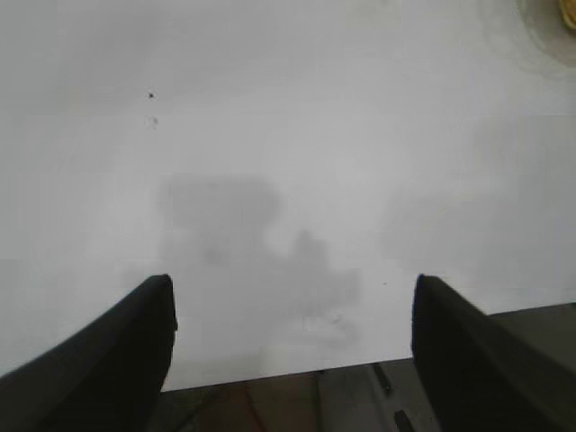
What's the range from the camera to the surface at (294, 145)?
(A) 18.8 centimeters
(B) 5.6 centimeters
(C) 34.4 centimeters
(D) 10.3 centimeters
(C) 34.4 centimeters

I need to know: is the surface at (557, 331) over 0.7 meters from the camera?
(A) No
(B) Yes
(A) No

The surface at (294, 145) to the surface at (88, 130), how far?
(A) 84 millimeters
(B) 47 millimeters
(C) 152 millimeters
(C) 152 millimeters

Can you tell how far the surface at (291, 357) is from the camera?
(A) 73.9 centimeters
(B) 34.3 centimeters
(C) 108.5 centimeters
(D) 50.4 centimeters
(B) 34.3 centimeters

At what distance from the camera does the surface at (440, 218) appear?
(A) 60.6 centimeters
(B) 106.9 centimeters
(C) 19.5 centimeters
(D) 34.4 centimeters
(D) 34.4 centimeters

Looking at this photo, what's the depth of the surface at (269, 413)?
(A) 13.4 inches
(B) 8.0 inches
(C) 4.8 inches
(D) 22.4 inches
(A) 13.4 inches

